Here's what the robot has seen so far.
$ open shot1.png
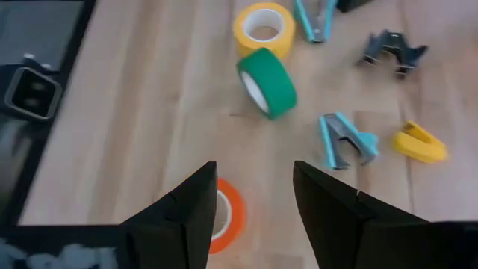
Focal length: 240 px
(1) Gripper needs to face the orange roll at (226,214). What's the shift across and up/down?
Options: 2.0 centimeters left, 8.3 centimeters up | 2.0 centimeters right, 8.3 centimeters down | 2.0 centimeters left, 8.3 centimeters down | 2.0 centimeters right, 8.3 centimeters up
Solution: 2.0 centimeters left, 8.3 centimeters down
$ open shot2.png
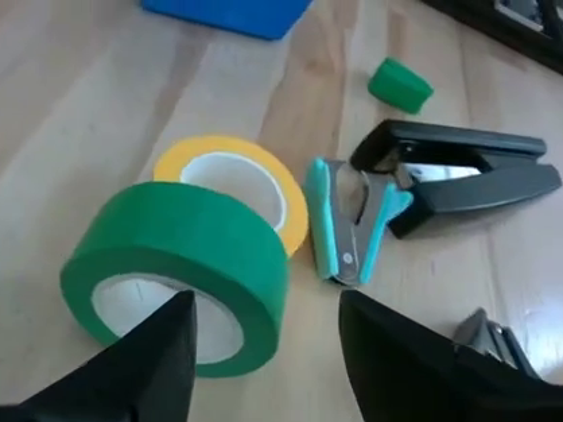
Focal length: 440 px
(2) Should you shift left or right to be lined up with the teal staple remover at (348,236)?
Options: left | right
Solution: right
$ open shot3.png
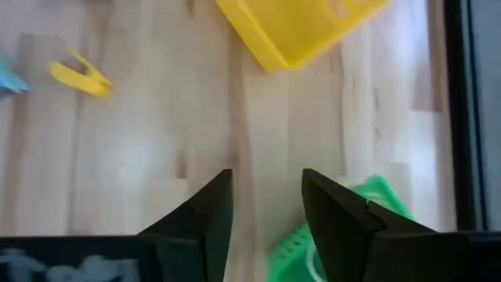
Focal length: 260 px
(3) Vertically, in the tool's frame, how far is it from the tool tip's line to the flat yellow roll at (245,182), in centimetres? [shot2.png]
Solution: 1.4 centimeters up
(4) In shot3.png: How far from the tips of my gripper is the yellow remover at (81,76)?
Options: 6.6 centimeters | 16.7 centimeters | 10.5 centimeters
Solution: 16.7 centimeters
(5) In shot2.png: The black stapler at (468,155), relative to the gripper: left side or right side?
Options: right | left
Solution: right
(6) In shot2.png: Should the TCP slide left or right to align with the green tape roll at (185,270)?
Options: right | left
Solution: left
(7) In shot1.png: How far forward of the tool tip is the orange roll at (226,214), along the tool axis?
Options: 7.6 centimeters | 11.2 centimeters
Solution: 7.6 centimeters
